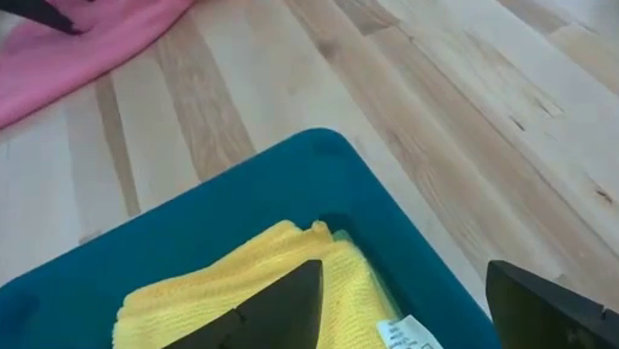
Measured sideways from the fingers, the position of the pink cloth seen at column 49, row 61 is 0.302 metres left.
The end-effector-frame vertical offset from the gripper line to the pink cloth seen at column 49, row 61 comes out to 0.055 metres up.
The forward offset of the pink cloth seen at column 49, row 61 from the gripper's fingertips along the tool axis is 0.280 metres.
